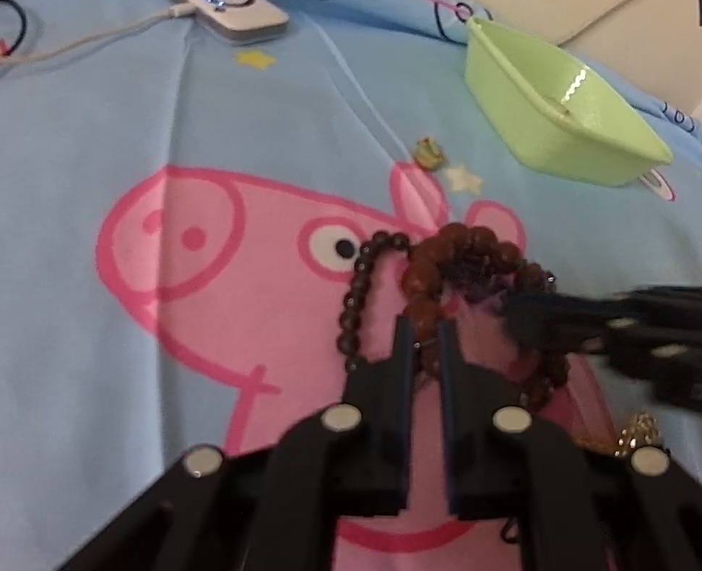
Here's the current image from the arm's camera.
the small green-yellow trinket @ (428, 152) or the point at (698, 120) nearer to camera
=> small green-yellow trinket @ (428, 152)
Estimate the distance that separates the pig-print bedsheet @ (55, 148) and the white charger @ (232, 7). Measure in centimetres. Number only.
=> 17.1
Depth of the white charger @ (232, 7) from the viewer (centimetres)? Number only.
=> 26.2
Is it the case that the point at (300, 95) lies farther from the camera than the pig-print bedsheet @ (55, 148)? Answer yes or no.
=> yes
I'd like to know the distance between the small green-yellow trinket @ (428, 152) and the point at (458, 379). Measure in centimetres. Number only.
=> 18.4
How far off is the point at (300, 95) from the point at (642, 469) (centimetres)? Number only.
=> 25.0
